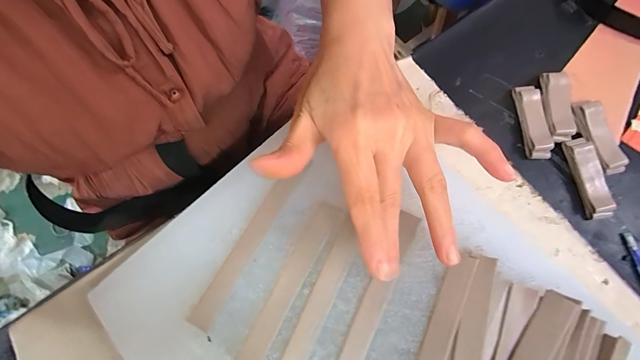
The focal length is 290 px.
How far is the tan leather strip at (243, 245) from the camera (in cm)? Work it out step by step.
Opposite edges: (286, 179), (196, 327)
Actual span ≈ 12.3 cm
Span in the image = √((286 − 196)² + (327 − 179)²) = 173 px
Distance from the camera = focal length × actual span / span in the image = 290 × 12.3 / 173 = 20.6 cm
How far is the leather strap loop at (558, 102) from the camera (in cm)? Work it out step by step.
Opposite edges: (553, 72), (563, 141)
Actual span ≈ 6.0 cm
Span in the image = √((563 − 553)² + (141 − 72)²) = 70 px
Distance from the camera = focal length × actual span / span in the image = 290 × 6.0 / 70 = 24.9 cm
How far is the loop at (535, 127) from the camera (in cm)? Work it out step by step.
Opposite edges: (525, 86), (542, 159)
Actual span ≈ 6.5 cm
Span in the image = √((542 − 525)² + (159 − 86)²) = 75 px
Distance from the camera = focal length × actual span / span in the image = 290 × 6.5 / 75 = 25.1 cm
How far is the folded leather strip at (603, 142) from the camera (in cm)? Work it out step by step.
Opposite edges: (581, 100), (617, 173)
Actual span ≈ 6.7 cm
Span in the image = √((617 − 581)² + (173 − 100)²) = 81 px
Distance from the camera = focal length × actual span / span in the image = 290 × 6.7 / 81 = 24.0 cm
